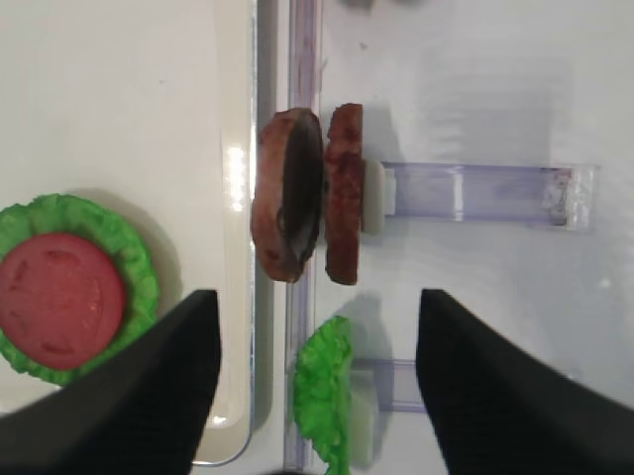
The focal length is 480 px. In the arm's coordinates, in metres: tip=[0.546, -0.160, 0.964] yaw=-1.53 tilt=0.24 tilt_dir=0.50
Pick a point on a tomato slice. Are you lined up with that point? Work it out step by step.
Tomato slice: pixel (62, 291)
Where the gripper would land: (339, 247)
Gap right in the image ~ -0.166 m
Gap up in the image ~ -0.043 m
Image right, in the arm's axes = (cos(yaw), sin(yaw)) = (cos(-1.53), sin(-1.53)) = (0.041, -0.999)
Image up, in the arm's axes = (-sin(yaw), cos(yaw)) = (0.999, 0.041)
Move = gap right * image right + gap up * image up = -0.166 * (0.041, -0.999) + (-0.043) * (0.999, 0.041) = (-0.050, 0.164) m
New position = tip + move = (0.546, -0.160) + (-0.050, 0.164) = (0.496, 0.004) m
Length of the move = sqrt((-0.050)**2 + 0.164**2) = 0.171 m
Lined up (within 0.02 m)? 0.171 >= 0.02, so no
